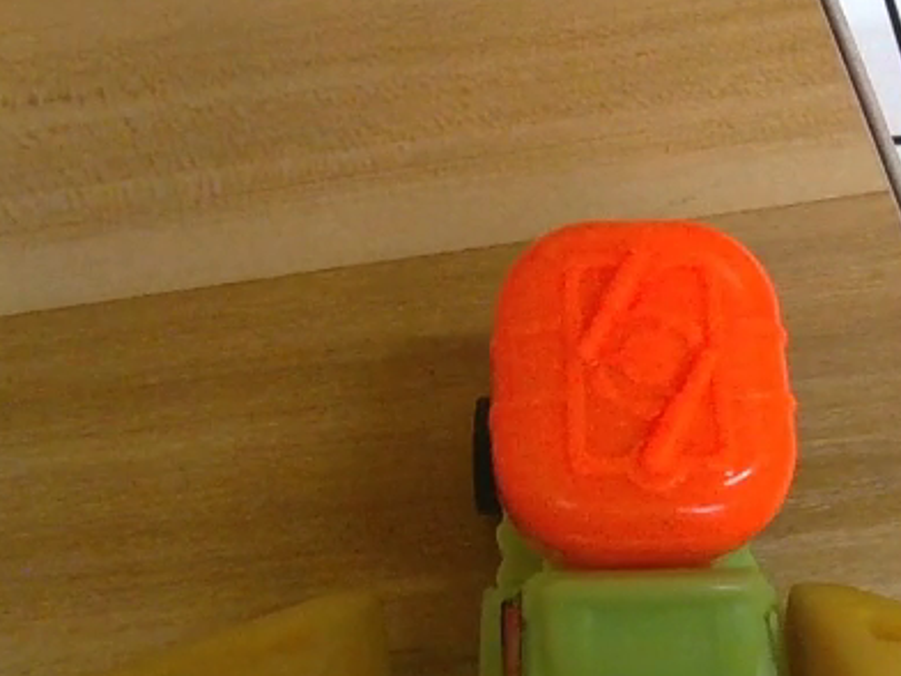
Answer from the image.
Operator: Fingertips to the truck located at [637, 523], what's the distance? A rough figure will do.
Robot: The truck located at [637, 523] is 3 cm away.
